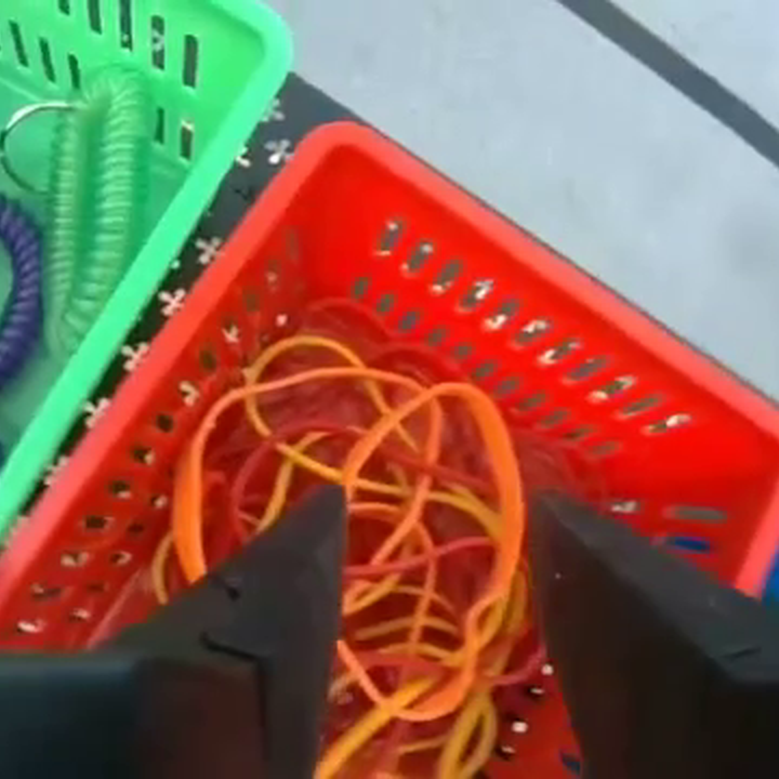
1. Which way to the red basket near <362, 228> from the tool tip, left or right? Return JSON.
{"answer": "left"}
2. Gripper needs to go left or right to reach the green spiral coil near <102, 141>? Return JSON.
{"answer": "left"}
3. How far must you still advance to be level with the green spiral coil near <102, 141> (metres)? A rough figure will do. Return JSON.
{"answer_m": 0.06}
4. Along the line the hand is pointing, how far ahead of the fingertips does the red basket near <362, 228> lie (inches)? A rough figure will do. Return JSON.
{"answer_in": 2}
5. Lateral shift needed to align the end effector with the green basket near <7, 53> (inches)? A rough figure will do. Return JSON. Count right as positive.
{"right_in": -4}
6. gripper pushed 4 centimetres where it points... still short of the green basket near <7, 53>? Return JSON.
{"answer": true}
